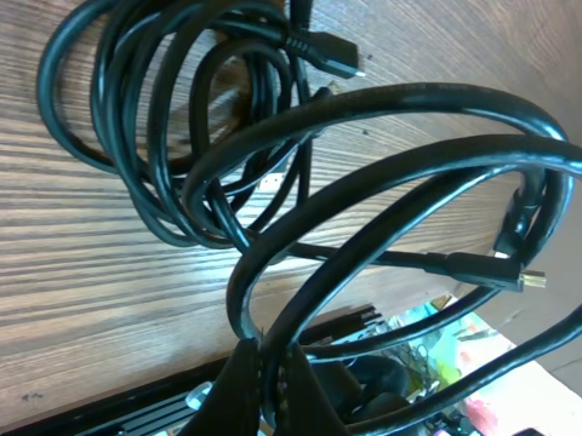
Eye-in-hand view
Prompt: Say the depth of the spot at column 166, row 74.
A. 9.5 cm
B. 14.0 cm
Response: B

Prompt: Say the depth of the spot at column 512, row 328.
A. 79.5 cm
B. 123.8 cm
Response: A

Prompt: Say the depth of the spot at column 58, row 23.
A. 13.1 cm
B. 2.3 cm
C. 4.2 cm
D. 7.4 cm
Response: A

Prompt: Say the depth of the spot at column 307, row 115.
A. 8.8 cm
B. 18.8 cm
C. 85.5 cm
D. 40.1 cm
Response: A

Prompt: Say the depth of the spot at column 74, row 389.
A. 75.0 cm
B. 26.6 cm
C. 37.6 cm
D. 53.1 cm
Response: B

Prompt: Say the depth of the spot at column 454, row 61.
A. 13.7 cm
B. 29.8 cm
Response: B

